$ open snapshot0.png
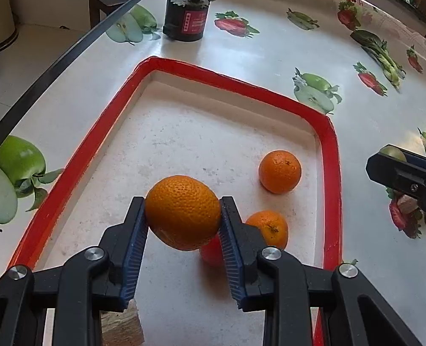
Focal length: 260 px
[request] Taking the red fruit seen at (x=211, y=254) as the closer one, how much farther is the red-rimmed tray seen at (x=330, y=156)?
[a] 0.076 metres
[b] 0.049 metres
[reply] a
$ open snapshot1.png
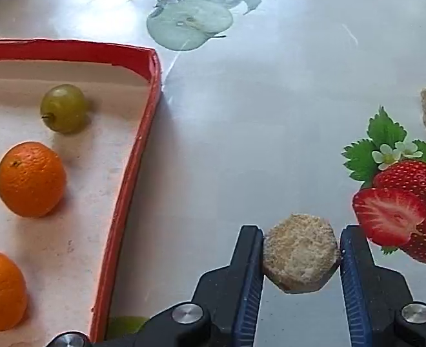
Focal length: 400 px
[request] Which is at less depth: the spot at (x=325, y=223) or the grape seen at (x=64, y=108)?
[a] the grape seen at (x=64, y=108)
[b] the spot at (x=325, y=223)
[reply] b
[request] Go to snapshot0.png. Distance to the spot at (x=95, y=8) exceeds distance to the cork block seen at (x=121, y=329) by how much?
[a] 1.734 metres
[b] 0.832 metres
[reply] b
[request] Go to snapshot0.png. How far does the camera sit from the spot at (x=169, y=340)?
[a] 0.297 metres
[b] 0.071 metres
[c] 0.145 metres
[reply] c
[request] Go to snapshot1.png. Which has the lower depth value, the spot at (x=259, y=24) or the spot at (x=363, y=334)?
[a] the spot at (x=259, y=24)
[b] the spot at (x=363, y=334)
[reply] b
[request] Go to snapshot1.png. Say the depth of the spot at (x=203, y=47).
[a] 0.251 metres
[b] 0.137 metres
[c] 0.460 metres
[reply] a
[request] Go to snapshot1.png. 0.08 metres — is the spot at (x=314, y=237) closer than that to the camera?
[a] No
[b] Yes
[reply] a
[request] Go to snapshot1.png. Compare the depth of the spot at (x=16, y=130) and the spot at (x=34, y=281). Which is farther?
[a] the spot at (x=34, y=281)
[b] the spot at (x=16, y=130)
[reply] b
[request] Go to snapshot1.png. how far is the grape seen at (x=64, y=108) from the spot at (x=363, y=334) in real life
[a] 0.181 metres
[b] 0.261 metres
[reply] a
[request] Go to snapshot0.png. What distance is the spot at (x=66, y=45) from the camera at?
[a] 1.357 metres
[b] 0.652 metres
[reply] a
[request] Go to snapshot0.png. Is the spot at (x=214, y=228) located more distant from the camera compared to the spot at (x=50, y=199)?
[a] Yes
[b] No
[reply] b
